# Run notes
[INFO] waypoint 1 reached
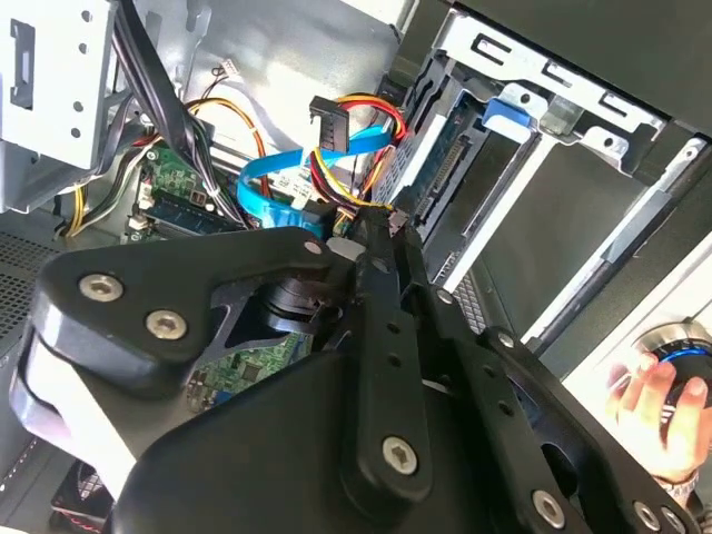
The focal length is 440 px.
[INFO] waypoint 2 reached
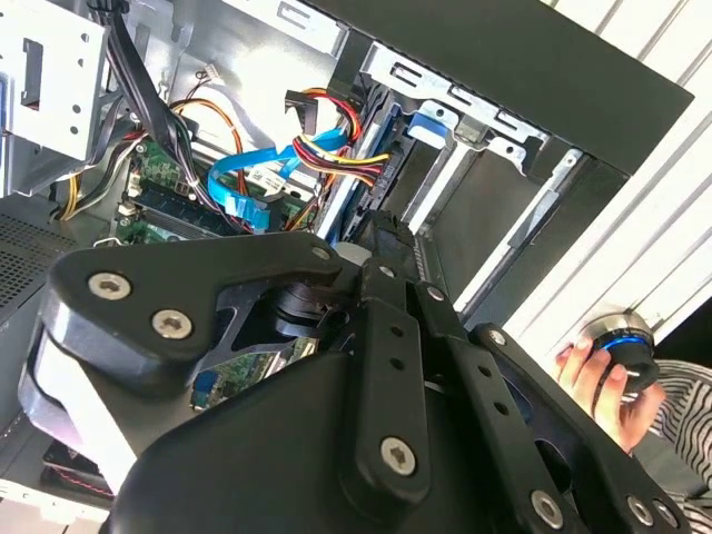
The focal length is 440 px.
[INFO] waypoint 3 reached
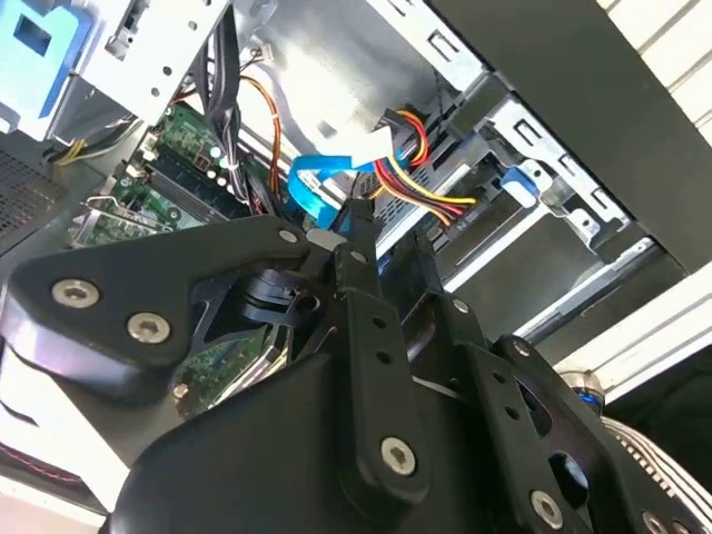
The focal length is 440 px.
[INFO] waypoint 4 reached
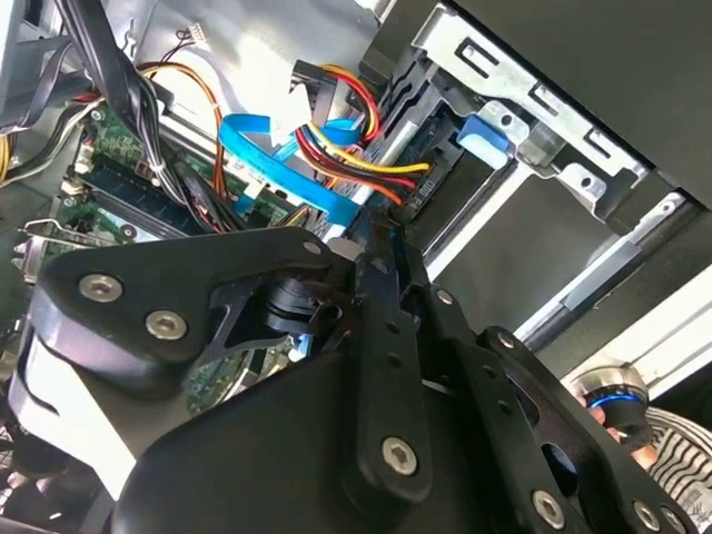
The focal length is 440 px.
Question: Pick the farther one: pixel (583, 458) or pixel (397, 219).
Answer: Pixel (397, 219)

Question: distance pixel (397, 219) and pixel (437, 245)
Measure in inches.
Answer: 0.8 inches

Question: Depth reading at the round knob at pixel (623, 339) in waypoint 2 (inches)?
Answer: 16.7 inches

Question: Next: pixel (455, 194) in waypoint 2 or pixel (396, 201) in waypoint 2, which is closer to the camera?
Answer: Pixel (396, 201) in waypoint 2

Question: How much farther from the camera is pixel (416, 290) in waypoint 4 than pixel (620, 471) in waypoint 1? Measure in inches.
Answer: 1.9 inches

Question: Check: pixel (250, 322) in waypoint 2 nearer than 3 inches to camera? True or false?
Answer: False

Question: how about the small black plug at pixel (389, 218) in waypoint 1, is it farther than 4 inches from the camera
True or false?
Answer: True

